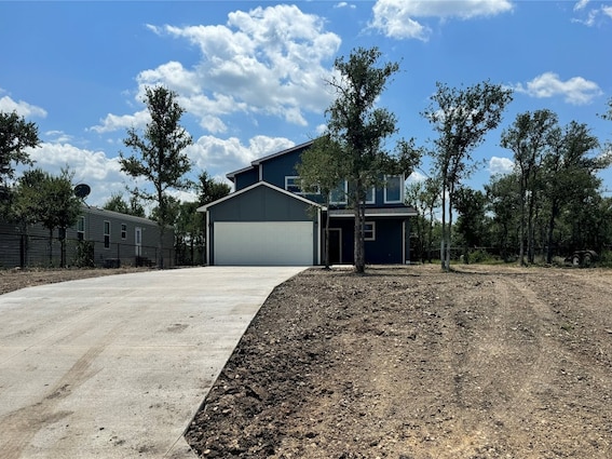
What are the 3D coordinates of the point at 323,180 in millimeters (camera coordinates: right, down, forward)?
(572, -1601, 16131)

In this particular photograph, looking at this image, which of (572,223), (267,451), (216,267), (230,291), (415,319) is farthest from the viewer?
(572,223)

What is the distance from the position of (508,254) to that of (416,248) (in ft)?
18.2

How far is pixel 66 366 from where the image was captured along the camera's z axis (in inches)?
240

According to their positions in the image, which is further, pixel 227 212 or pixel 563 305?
pixel 227 212

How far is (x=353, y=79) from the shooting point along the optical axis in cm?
1540

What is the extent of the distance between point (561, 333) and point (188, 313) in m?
5.73

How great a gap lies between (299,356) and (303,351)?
0.53 feet

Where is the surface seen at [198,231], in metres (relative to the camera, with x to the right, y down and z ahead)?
(-7.29, 0.15, 33.31)

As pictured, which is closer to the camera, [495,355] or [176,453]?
[176,453]

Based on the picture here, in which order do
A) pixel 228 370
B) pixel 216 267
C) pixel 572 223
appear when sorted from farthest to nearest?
1. pixel 572 223
2. pixel 216 267
3. pixel 228 370

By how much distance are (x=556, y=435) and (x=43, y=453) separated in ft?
14.6

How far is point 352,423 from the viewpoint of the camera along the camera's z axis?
458 cm

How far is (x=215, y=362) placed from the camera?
5.93 m

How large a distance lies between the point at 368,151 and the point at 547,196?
14503mm

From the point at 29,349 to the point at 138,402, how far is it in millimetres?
2647

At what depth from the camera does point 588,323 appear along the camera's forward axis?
7.28m

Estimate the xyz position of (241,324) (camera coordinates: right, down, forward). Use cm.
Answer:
(-96, 141, 732)

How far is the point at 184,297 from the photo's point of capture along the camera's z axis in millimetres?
9530

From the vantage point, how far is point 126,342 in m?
6.79

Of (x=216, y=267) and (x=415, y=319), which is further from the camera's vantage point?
(x=216, y=267)

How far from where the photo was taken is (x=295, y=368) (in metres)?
5.82

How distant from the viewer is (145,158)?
21341mm
